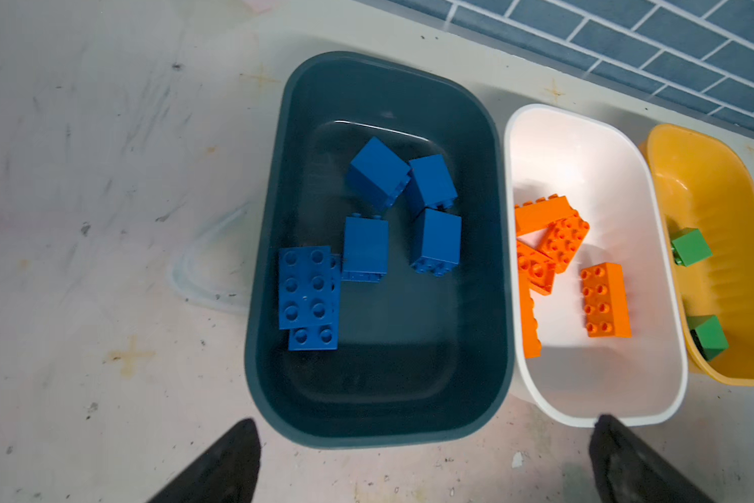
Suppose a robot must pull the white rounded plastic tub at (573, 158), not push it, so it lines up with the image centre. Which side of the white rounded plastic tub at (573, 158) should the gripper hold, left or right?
left
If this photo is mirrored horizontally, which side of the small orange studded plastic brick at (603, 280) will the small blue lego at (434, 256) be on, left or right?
right
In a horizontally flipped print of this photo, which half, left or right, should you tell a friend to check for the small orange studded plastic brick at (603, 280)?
left
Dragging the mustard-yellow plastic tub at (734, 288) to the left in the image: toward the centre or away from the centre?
toward the centre
